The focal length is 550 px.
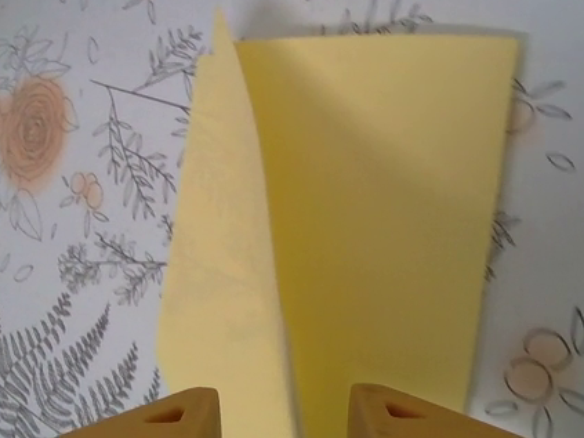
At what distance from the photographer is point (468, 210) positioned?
127 millimetres

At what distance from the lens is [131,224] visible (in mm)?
184

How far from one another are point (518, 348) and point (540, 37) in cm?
7.0

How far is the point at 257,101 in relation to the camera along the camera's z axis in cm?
15.7

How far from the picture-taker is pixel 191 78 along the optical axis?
17.5 cm

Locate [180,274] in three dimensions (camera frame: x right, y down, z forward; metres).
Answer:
(-0.035, 0.017, 0.172)

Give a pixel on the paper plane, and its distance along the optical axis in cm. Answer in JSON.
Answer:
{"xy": [391, 203], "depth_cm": 13.6}

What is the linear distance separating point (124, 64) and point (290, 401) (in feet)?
0.419

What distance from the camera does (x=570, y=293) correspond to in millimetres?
116

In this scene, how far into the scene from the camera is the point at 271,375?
152 mm

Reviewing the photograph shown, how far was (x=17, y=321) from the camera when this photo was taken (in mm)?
214

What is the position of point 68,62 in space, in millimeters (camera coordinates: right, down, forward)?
(-87, -60, 208)

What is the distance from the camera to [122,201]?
187 millimetres

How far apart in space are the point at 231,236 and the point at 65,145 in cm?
8.7

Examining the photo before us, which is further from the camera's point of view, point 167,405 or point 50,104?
point 50,104

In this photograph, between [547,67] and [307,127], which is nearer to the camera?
[547,67]

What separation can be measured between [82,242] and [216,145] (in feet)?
0.226

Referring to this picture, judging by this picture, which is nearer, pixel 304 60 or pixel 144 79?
pixel 304 60
